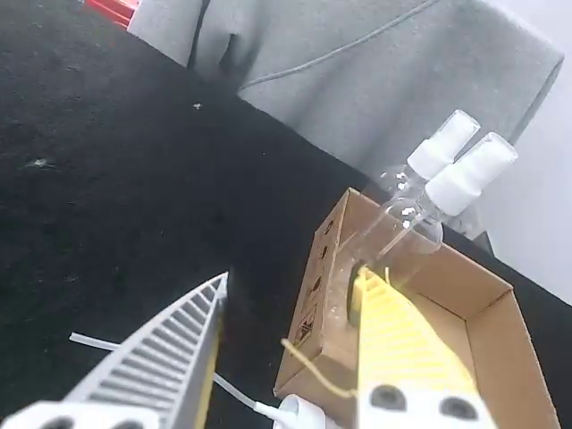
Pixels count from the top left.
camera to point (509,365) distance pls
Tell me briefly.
The depth of point (509,365) is 28.7 centimetres.
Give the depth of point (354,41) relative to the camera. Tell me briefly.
Measured from the camera, point (354,41) is 51.1 centimetres away.
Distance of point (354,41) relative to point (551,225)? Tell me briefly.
As the crow flies, point (551,225) to point (354,41) is 89.2 centimetres.
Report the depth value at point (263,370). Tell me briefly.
The distance between the lens and point (263,370) is 22.7 centimetres.
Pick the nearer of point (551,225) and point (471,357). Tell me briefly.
Depth-wise, of point (551,225) and point (471,357), the nearer is point (471,357).
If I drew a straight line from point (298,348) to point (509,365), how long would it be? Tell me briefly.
As the crow flies, point (298,348) to point (509,365) is 16.8 centimetres.
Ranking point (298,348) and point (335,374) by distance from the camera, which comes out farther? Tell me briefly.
From the camera's viewpoint, the farther of point (298,348) and point (335,374) is point (298,348).
